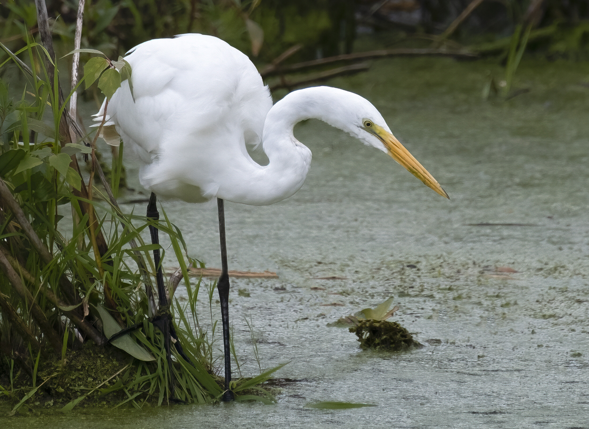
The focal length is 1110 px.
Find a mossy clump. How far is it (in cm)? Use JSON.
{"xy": [383, 335], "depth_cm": 141.2}
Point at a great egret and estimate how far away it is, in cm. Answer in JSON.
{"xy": [218, 128], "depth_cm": 129.2}
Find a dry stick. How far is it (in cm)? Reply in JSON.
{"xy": [363, 57], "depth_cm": 245.8}
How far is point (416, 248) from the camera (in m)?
1.754
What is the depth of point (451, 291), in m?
1.590
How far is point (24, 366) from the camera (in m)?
1.228
